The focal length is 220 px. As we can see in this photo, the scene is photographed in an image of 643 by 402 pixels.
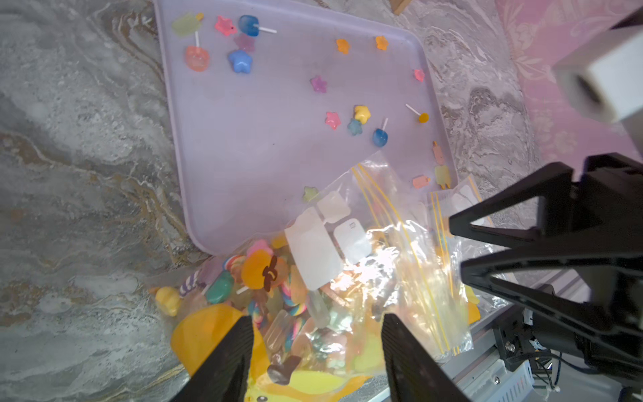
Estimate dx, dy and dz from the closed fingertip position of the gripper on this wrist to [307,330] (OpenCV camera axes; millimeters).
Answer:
(-8, 34, 58)

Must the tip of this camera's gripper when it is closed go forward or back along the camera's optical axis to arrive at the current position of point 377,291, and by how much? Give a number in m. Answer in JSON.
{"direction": "forward", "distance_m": 0.067}

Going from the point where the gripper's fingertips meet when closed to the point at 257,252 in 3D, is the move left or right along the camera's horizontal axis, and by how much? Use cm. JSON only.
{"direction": "left", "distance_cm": 4.9}

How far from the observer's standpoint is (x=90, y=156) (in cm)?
18.2

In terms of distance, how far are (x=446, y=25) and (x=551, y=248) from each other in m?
0.506

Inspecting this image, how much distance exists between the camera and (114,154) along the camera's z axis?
0.189 m

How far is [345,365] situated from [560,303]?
13.4 centimetres

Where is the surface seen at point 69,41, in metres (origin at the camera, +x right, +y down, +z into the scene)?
(-0.210, -0.123, 0.189)

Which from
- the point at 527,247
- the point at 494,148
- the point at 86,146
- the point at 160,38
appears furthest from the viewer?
the point at 494,148

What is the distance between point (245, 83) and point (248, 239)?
0.157 meters

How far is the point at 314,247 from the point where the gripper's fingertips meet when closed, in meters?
0.064

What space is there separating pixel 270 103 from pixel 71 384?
268mm

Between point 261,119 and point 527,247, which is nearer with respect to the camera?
point 527,247

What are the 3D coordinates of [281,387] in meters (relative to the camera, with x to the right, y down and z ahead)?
(-0.026, 0.121, 0.153)

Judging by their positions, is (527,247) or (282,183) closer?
(527,247)

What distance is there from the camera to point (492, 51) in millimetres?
521

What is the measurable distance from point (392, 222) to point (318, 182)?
0.116m

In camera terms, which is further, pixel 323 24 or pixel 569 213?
pixel 323 24

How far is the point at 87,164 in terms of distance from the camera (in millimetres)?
180

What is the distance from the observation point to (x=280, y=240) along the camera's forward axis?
0.591ft

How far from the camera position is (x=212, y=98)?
22.7 cm

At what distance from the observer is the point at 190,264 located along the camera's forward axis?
199 millimetres

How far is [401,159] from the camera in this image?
1.072 feet

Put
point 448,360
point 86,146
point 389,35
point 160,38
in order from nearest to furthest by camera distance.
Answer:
1. point 86,146
2. point 160,38
3. point 448,360
4. point 389,35

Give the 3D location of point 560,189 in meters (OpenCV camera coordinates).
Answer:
(0.162, -0.005, 0.151)

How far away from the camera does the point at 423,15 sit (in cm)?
42.5

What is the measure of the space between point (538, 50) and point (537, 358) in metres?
0.657
